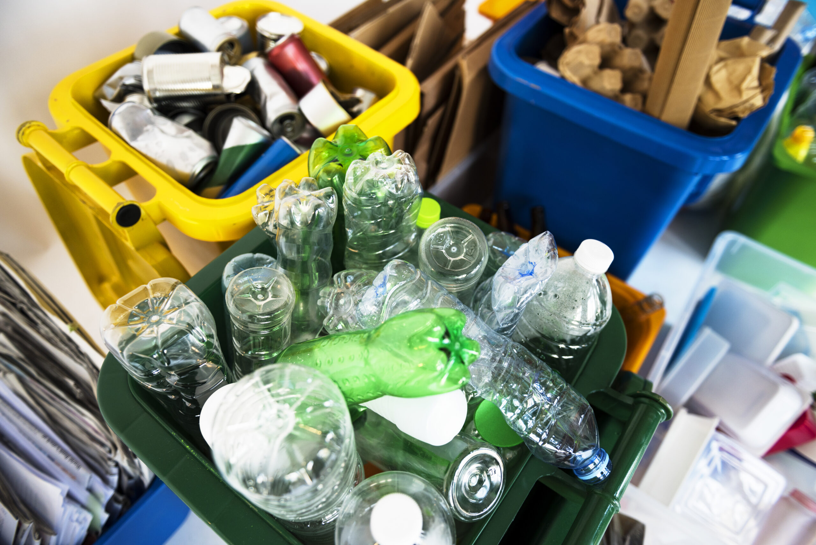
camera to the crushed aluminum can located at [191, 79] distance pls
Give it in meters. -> 0.773 meters
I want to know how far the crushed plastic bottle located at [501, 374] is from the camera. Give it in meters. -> 0.553 meters
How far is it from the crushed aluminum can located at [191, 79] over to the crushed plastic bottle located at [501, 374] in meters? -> 0.568 meters
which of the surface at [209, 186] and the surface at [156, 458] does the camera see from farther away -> the surface at [209, 186]
